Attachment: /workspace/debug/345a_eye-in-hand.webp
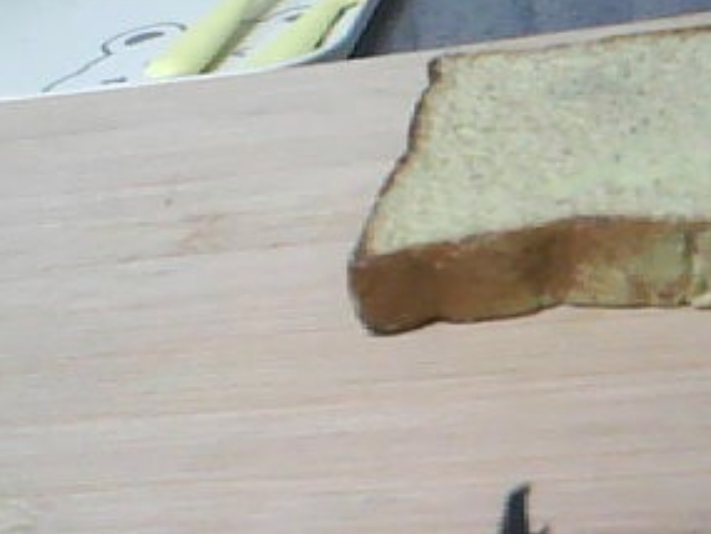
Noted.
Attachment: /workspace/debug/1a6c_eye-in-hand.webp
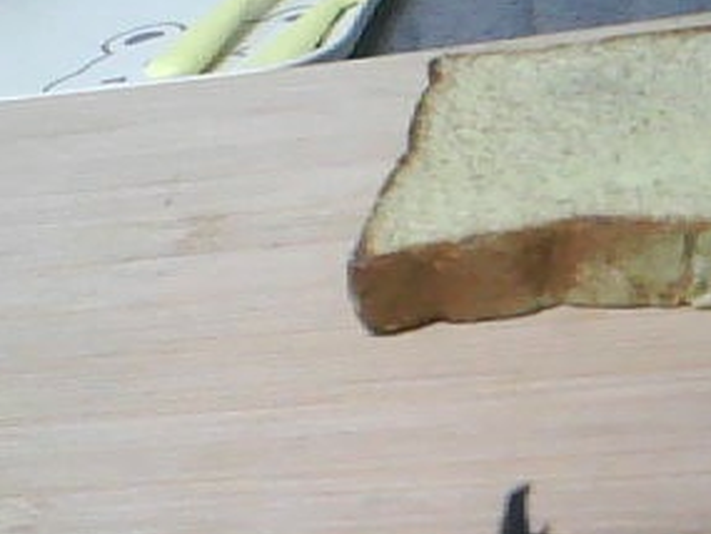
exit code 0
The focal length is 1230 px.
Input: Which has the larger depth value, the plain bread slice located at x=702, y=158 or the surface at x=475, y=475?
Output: plain bread slice located at x=702, y=158
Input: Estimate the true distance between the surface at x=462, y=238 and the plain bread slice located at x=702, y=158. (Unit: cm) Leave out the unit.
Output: 5.8
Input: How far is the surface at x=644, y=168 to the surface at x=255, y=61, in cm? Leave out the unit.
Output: 22.6
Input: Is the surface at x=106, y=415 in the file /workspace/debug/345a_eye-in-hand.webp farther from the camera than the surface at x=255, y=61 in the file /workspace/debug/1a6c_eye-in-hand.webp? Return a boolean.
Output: false
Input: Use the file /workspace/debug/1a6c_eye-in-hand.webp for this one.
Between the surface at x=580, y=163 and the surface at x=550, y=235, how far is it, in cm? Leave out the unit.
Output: 3.0
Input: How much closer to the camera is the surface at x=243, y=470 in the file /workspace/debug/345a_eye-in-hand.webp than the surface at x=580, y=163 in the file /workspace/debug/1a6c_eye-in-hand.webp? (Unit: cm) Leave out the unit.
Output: 4.5
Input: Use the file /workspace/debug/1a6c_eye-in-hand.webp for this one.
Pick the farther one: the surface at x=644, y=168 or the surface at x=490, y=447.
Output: surface at x=644, y=168
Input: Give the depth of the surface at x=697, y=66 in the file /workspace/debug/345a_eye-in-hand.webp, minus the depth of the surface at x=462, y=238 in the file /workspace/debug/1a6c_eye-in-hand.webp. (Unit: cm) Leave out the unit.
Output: 5.5
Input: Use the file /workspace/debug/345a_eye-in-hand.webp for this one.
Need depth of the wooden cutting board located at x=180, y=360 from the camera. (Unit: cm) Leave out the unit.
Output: 27.0
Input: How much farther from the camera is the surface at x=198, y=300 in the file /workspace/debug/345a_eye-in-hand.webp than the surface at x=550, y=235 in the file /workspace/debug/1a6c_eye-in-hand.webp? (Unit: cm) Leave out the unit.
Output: 4.0
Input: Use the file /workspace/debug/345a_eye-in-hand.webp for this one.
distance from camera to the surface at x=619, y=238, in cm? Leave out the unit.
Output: 24.8
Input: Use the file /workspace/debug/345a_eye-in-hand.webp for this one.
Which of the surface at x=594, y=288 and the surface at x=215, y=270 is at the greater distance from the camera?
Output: surface at x=215, y=270
